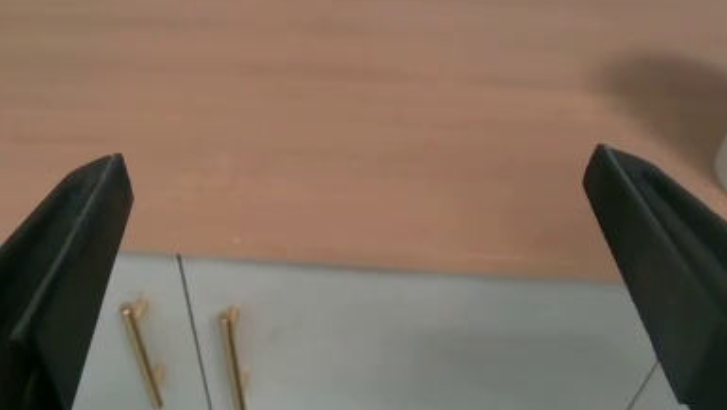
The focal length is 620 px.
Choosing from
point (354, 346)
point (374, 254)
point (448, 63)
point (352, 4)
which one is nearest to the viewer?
point (374, 254)

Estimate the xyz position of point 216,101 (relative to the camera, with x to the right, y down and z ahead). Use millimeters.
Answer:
(-136, -95, 551)

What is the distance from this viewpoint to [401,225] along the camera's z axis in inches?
17.15

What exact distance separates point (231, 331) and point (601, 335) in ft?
0.945

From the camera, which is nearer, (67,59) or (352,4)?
(67,59)

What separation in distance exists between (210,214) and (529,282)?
0.760 ft

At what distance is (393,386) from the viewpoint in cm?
55.7

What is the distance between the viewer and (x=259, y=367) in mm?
543

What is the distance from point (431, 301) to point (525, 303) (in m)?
0.069

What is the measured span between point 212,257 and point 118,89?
22.6cm

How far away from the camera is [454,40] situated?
26.51 inches

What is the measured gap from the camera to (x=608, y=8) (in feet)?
2.536

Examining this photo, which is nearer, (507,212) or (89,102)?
(507,212)

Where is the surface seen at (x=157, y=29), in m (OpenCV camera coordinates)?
(-0.231, -0.196, 0.662)

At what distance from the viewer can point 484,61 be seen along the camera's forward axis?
63.6cm

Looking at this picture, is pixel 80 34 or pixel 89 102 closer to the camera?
pixel 89 102

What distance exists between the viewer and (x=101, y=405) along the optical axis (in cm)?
61.4

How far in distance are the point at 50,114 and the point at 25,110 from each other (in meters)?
0.026

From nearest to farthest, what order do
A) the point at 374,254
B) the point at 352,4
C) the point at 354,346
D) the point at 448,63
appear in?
the point at 374,254 < the point at 354,346 < the point at 448,63 < the point at 352,4

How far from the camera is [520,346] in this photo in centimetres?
50.3

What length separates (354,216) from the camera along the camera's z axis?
0.441 m

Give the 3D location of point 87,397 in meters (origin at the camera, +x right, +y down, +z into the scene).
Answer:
(-0.284, 0.198, 0.605)

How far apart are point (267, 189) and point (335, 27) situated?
0.300m
